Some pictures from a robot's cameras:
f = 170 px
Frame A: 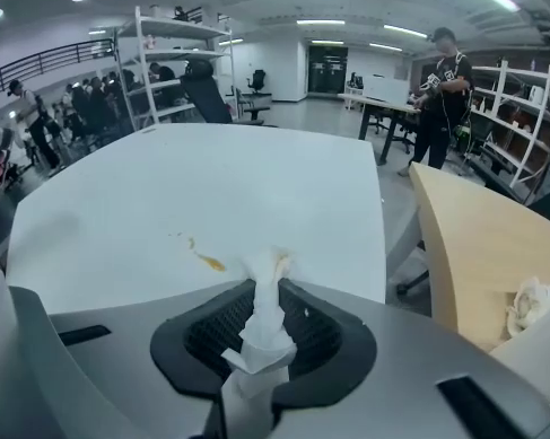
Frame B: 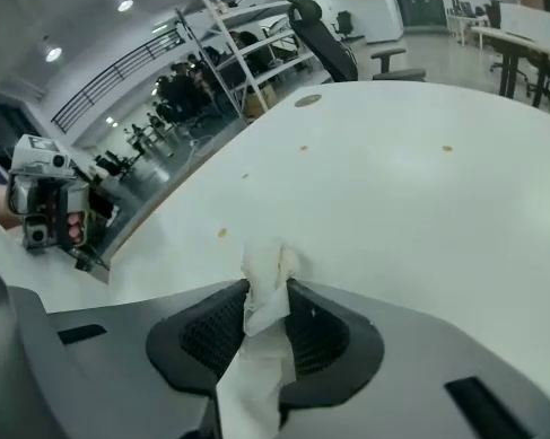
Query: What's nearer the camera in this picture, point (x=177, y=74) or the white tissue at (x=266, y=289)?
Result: white tissue at (x=266, y=289)
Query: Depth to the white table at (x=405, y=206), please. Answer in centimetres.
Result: 11.4
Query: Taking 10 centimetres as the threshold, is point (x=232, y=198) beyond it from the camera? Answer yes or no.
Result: yes
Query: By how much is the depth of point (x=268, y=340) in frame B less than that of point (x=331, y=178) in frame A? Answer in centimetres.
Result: 12.1
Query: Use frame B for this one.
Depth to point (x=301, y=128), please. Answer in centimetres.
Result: 24.2
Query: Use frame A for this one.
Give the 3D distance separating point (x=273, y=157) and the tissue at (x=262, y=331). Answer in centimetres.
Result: 24.9
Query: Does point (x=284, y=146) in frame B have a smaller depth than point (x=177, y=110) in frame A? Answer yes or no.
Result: yes
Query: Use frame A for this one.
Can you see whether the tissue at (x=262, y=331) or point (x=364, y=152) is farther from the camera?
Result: point (x=364, y=152)
